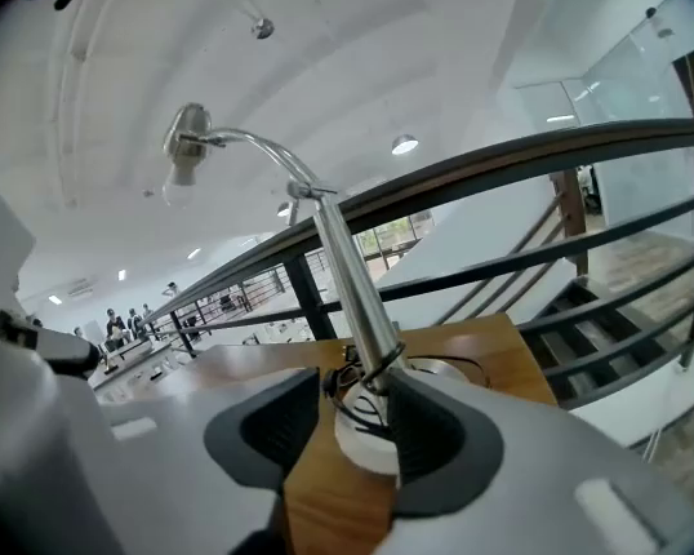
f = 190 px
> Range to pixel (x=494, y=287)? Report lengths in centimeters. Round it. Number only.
153
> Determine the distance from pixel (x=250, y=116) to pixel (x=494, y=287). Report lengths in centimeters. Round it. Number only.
417
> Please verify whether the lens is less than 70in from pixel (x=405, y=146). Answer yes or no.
No.
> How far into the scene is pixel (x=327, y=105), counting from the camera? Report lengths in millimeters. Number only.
2754
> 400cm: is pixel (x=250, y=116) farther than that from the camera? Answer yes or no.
No.
